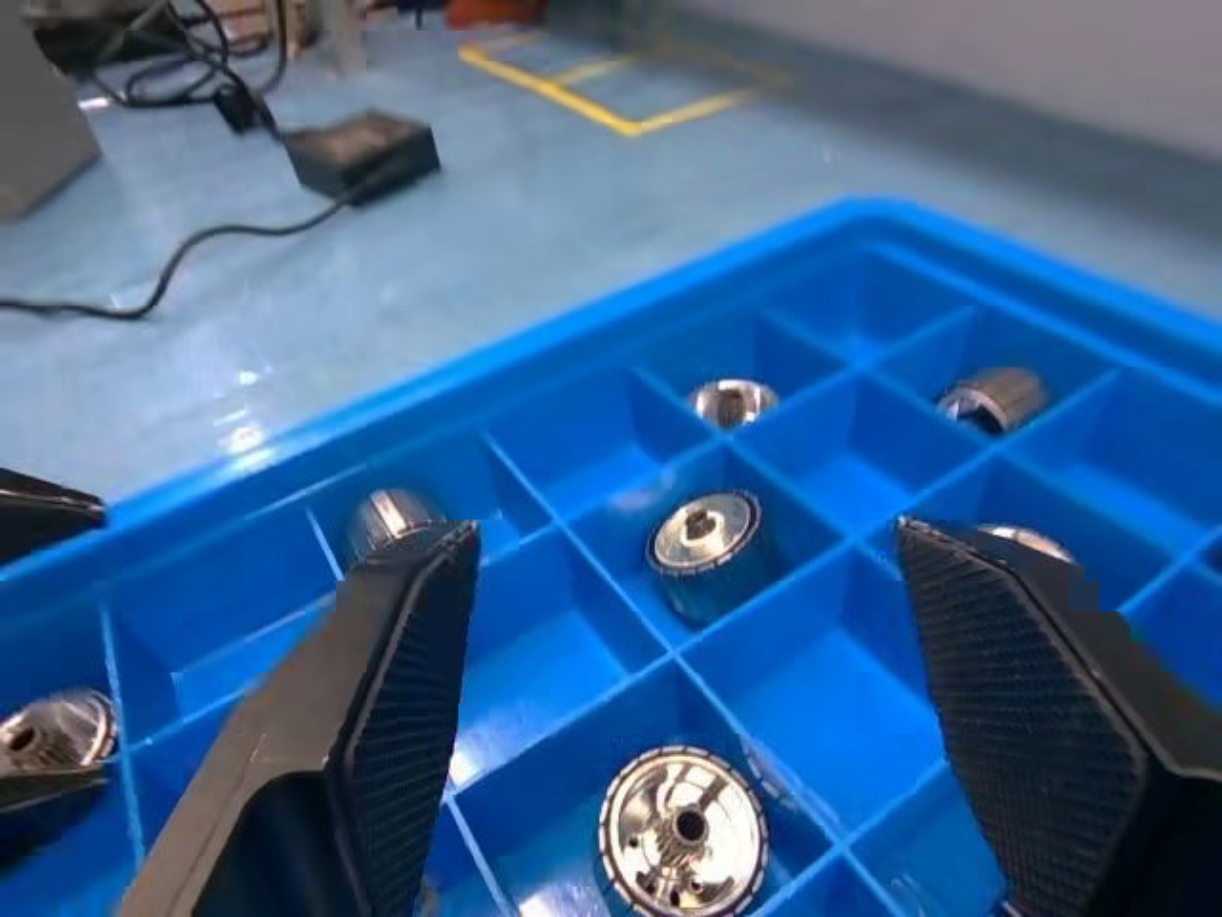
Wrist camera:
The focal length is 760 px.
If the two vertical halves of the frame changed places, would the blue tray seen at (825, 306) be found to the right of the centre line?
no
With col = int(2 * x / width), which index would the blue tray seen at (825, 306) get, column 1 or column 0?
column 1
